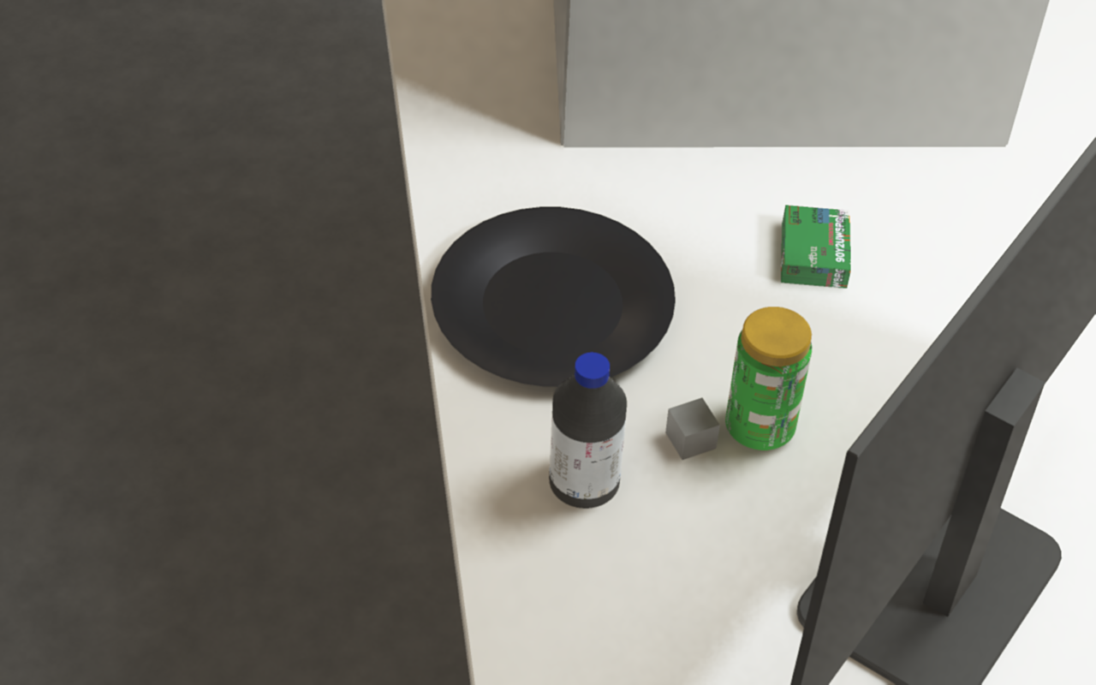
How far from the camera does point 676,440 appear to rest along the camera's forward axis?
1754 millimetres

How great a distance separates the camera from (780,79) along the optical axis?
1.970 meters

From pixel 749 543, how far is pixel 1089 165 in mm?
520

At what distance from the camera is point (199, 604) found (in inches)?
96.35

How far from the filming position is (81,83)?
3.113 meters

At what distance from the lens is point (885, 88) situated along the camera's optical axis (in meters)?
1.984

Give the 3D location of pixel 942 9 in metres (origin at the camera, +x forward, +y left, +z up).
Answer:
(1.906, -0.404, 0.340)

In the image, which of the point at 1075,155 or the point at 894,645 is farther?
the point at 1075,155

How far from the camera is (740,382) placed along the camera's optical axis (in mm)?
1710

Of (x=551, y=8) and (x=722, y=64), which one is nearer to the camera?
(x=722, y=64)

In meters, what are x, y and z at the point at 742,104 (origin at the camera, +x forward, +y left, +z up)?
(1.995, -0.209, 0.255)

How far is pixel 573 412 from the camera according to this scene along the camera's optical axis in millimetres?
1629

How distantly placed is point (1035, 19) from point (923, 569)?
61.5 centimetres

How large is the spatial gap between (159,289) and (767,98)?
3.860ft

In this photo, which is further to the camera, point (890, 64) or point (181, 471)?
point (181, 471)

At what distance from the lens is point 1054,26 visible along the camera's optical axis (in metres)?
2.194

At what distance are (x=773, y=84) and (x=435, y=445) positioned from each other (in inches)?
34.46
